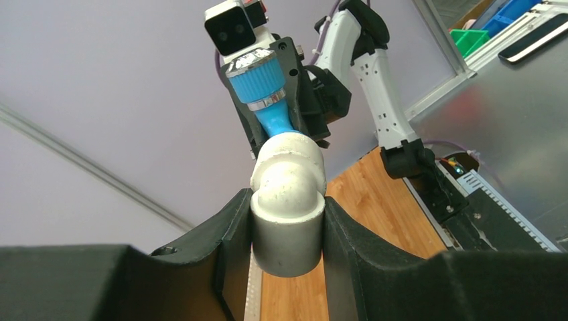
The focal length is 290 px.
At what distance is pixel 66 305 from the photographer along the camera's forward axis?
3.1 cm

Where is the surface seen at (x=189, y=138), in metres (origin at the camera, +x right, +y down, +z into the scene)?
(-0.309, -0.076, 0.893)

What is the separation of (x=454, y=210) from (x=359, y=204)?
0.25 m

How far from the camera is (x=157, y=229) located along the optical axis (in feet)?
3.39

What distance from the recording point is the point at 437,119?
760 millimetres

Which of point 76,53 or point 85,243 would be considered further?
point 85,243

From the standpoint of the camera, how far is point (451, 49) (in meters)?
0.77

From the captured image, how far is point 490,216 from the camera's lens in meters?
0.51

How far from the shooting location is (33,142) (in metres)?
0.85

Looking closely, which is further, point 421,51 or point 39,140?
point 39,140

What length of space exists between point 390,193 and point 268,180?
2.113 ft

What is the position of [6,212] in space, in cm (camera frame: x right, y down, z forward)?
(-94.3, 16.5, 95.3)

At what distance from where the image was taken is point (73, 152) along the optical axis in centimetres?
89.1

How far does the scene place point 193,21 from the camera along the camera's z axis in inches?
28.27

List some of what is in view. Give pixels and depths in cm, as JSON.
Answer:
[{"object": "white pipe fitting", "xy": [288, 201], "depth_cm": 11.6}]

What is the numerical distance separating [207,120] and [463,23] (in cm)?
160.4

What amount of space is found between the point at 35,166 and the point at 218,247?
1113 millimetres

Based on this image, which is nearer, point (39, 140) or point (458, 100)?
point (458, 100)
